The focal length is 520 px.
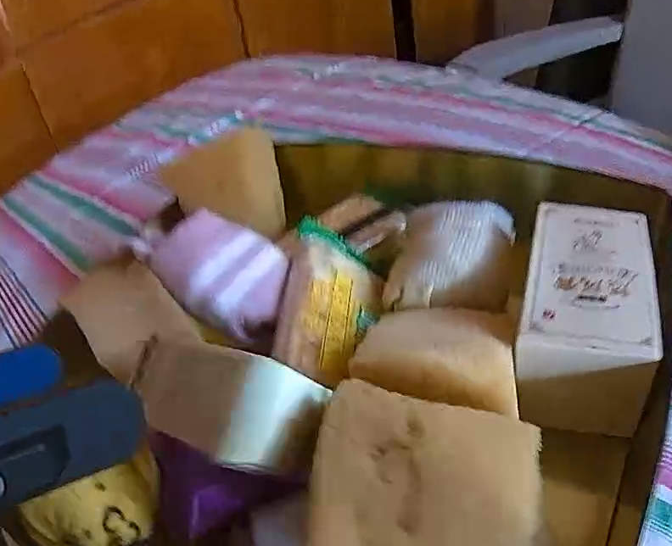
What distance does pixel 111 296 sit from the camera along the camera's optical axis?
0.224 m

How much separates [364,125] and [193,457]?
36.6cm

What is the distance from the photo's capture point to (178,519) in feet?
0.530

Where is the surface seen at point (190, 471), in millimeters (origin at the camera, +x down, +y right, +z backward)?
(65, -52, -165)

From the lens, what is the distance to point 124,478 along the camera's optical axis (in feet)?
0.513

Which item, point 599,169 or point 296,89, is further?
point 296,89

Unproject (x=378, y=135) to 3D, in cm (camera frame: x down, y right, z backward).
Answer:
(-12.1, 3.2, -44.2)

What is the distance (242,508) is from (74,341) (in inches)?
5.46

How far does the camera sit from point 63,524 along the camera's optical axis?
14.1cm

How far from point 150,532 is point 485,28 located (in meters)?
1.445

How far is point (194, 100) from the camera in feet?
2.157

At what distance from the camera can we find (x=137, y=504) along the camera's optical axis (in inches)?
6.08

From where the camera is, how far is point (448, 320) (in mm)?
191

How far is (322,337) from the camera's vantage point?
0.686 ft

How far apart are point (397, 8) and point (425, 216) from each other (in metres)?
1.042

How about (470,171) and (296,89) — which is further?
(296,89)

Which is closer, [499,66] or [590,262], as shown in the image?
[590,262]

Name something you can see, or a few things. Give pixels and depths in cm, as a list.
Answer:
- large yellow sponge [422, 489]: 12.5 cm
- white box [591, 303]: 17.4 cm
- pink striped cloth roll [222, 281]: 22.6 cm
